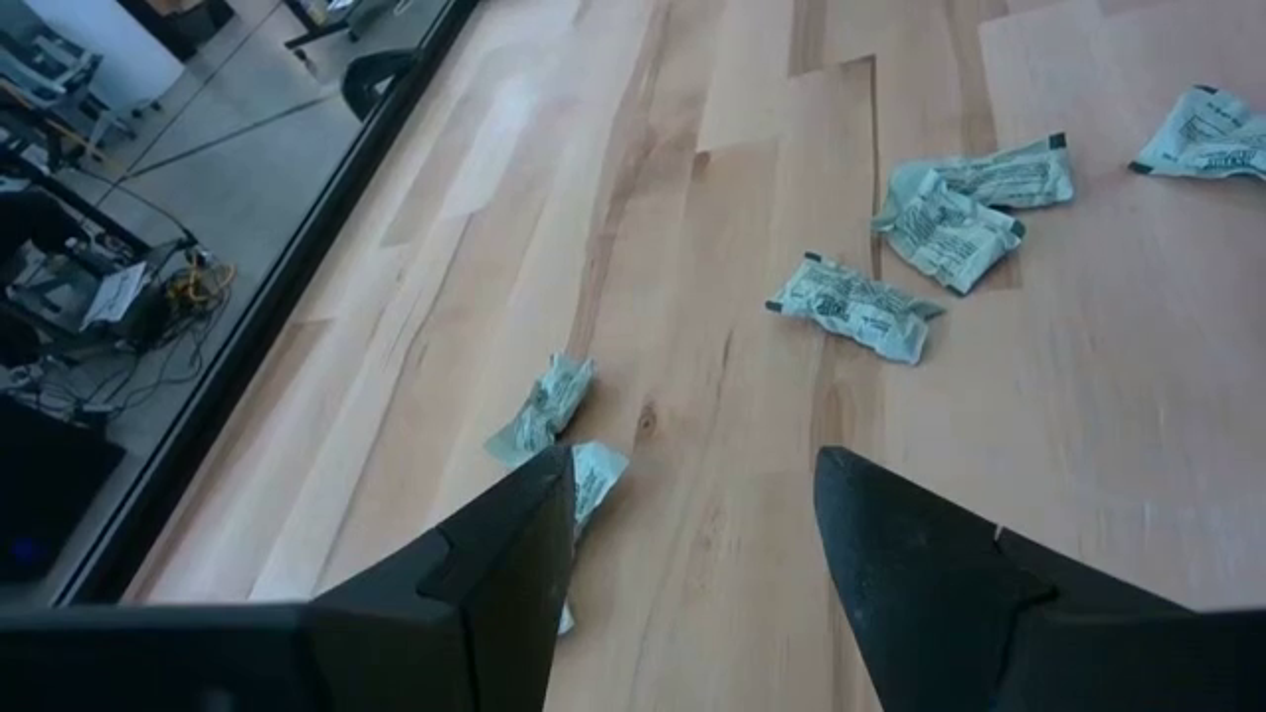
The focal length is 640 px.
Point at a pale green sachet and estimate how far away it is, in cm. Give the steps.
Location: (859, 307)
Opposite edges: (790, 280), (926, 336)
Apparent span = sqrt((926 - 790)^2 + (336 - 280)^2) = 147 px
Actual span: about 5.0 cm
Depth = focal length * actual span / apparent span = 640 * 5.0 / 147 = 21.8 cm
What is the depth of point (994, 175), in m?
0.226
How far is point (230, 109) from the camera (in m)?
3.713
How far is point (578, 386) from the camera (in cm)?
25.0
